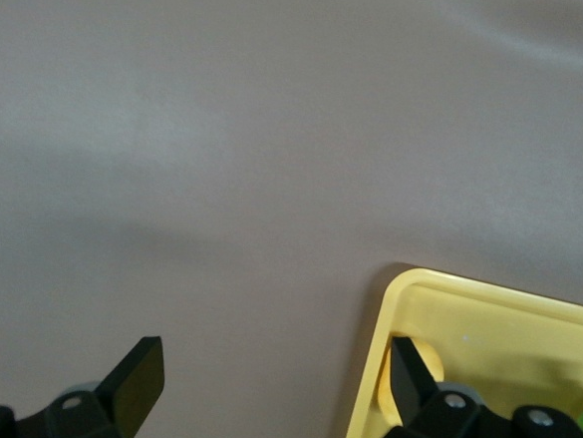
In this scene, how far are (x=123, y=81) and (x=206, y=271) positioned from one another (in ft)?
0.735

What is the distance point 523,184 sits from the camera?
1.284ft

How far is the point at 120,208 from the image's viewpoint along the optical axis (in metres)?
0.426

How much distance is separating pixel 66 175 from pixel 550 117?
0.519 meters

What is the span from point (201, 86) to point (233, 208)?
13.3cm

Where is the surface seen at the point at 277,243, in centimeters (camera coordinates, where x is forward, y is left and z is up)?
(41.5, 1.5, -2.7)

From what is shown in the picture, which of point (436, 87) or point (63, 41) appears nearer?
point (436, 87)

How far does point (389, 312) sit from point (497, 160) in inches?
7.63

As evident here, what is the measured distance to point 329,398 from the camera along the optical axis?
42.2cm

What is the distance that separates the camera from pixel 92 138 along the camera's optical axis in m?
0.423

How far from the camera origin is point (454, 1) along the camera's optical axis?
38.6 cm

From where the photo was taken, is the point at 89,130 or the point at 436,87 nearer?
the point at 436,87

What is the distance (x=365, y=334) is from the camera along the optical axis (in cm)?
41.4

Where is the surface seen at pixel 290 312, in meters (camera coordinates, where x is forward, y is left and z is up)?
(0.419, 0.001, -0.101)

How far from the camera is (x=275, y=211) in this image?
413mm

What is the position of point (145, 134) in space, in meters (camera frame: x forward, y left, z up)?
(0.419, 0.158, 0.091)

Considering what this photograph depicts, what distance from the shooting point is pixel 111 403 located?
0.115 metres

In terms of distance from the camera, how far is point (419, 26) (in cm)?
38.9

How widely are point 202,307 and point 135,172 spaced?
0.541 ft

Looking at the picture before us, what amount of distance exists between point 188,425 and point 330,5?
0.480 m
